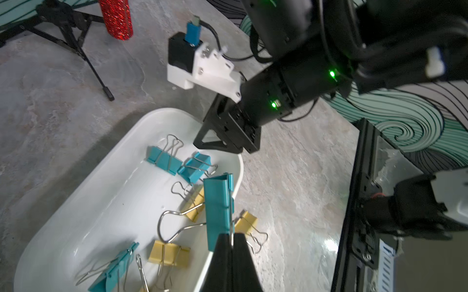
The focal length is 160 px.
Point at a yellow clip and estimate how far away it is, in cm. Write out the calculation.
Pixel: (176, 253)
Edge pixels: (151, 250), (188, 258)
Size in pixels = √((188 - 151)² + (258 - 250)²) = 38 px
Physical size ≈ 5.2 cm
Distance = focal length × physical size / size in pixels = 160 × 5.2 / 38 = 21.9 cm
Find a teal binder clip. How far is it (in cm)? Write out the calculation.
Pixel: (160, 157)
Edge pixels: (159, 168), (176, 137)
Size in pixels = √((176 - 159)² + (168 - 137)²) = 35 px
Physical size ≈ 5.9 cm
Distance = focal length × physical size / size in pixels = 160 × 5.9 / 35 = 27.0 cm
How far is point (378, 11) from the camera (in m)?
0.118
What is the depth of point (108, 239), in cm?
21.5
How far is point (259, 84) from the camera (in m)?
0.180
